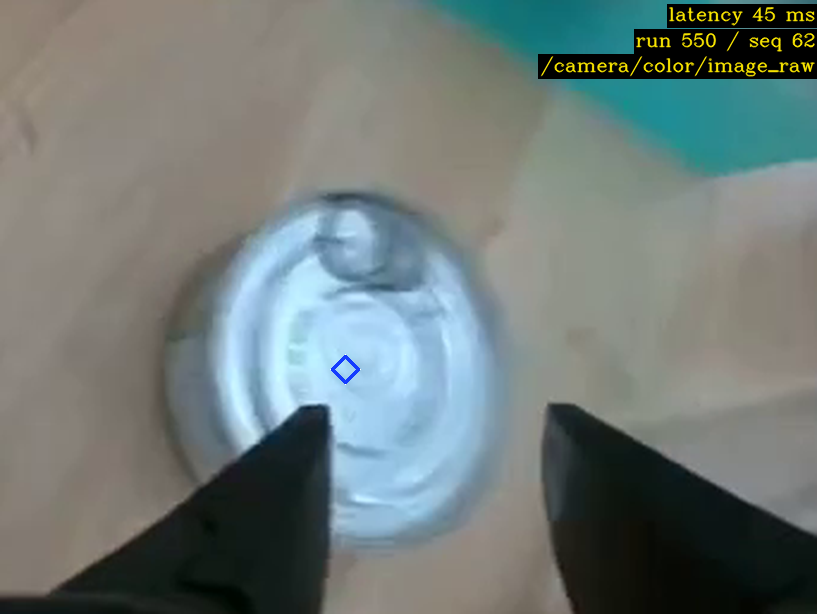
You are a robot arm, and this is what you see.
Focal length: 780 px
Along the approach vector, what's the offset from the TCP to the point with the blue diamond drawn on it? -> 68 millimetres.
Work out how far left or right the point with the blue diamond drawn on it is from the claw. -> Left: 14 millimetres.
